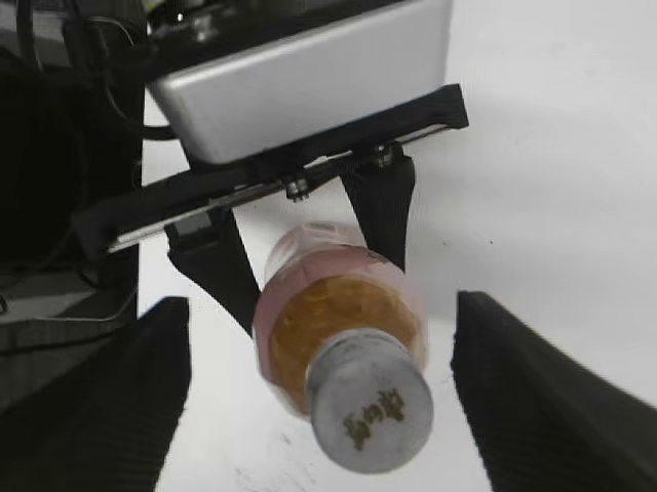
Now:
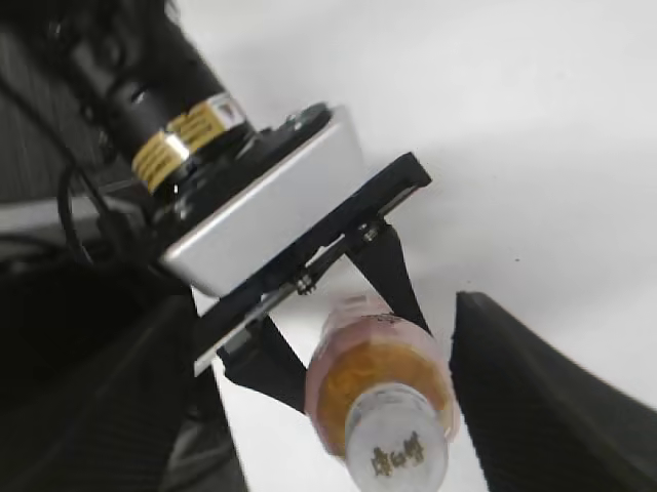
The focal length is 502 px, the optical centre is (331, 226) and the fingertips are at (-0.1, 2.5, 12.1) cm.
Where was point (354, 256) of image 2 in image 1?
[357, 178]
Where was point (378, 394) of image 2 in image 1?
[358, 339]
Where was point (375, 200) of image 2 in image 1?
[399, 125]
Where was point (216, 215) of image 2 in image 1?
[242, 56]
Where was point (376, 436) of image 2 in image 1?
[353, 388]
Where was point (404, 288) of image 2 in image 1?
[399, 231]
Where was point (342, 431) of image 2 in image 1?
[302, 368]
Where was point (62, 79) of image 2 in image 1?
out of view
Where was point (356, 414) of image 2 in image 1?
[330, 358]
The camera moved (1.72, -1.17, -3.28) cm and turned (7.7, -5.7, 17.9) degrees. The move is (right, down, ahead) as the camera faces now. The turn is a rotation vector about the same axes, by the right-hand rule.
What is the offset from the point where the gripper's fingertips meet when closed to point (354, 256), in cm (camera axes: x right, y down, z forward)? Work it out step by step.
In image 1: (357, 178)
Lens distortion: small
Corrected for the turn = (357, 178) rotated by (-7.7, 5.7, -17.9) degrees = (401, 231)
Shift in x = 401 − 354 = 47 px
Pixels from centre = 401 − 331 = 70 px
Depth = (focal length × move right − pixels from centre × move ahead) / shift = (502 × 1.72 − 70 × (-3.28)) / 47 = (863.44 − (-229.6)) / 47 = 1093.04 / 47 = 23.3 cm
Right of the camera = (x − centre x) × depth / focal length = (354 − 331) × 23.3 / 502 = 1.1 cm
Down from the camera = (y − centre y) × depth / focal length = (256 − 226) × 23.3 / 502 = 1.4 cm
Offset = (right, down, depth) − fingertips = (1.1, 1.4, 23.3) − (-0.1, 2.5, 12.1) = (1.2, -1.1, 11.2) cm
Between the fingers? no
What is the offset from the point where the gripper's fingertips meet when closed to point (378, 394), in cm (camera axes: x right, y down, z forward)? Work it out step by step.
In image 1: (358, 339)
Lens distortion: small
Corrected for the turn = (358, 339) rotated by (-7.7, 5.7, -17.9) degrees = (456, 391)
Shift in x = 456 − 378 = 78 px
Pixels from centre = 456 − 331 = 125 px
Depth = (focal length × move right − pixels from centre × move ahead) / shift = (502 × 1.72 − 125 × (-3.28)) / 78 = (863.44 − (-410)) / 78 = 1273.44 / 78 = 16.3 cm
Right of the camera = (x − centre x) × depth / focal length = (378 − 331) × 16.3 / 502 = 1.5 cm
Down from the camera = (y − centre y) × depth / focal length = (394 − 226) × 16.3 / 502 = 5.5 cm
Offset = (right, down, depth) − fingertips = (1.5, 5.5, 16.3) − (-0.1, 2.5, 12.1) = (1.6, 3.0, 4.2) cm
Between the fingers? no
